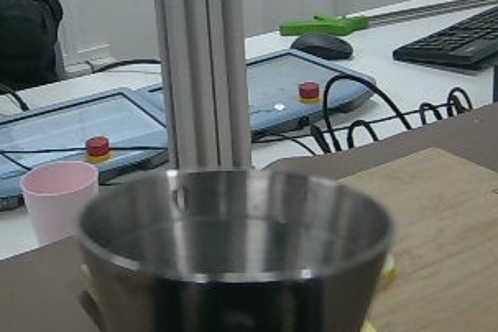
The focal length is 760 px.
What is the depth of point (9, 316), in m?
0.500
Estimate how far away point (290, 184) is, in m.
0.189
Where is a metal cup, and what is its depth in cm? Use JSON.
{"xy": [189, 280], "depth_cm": 14.2}
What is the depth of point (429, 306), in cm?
44.8
